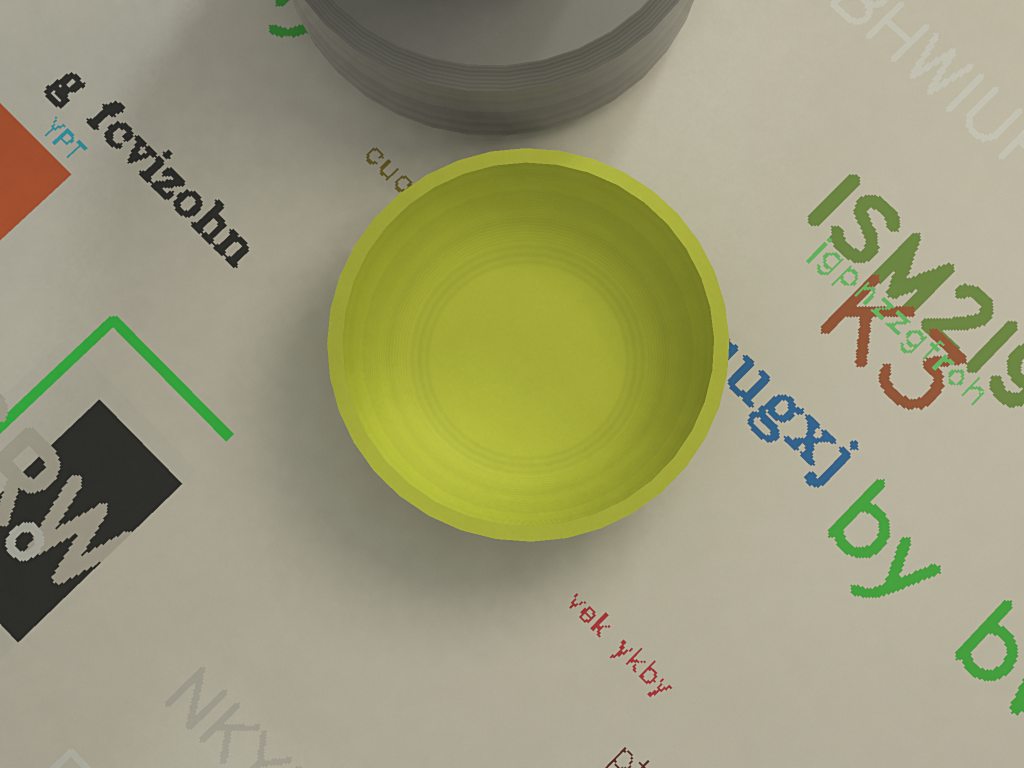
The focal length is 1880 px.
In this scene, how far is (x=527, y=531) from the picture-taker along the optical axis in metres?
0.363

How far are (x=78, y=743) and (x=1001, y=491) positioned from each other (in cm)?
19.5

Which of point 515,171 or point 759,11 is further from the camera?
point 759,11

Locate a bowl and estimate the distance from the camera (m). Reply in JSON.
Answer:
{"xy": [528, 344], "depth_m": 0.389}

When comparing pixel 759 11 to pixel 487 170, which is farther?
pixel 759 11

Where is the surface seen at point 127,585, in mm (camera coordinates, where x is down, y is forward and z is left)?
(41, 383, 79)

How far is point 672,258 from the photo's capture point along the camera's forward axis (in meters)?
0.379

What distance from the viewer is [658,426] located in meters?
0.379

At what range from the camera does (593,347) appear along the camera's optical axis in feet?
1.275

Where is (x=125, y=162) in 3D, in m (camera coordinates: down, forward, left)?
(-0.047, 0.400, 0.082)

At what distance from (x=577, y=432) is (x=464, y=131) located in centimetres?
6.8

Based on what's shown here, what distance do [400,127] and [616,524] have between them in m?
0.097

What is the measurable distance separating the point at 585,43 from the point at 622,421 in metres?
0.077

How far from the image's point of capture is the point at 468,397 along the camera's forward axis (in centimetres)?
38.7

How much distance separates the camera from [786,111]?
40.3 centimetres

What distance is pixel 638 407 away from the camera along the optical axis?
15.14 inches

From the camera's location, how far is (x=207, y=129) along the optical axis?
1.318 ft
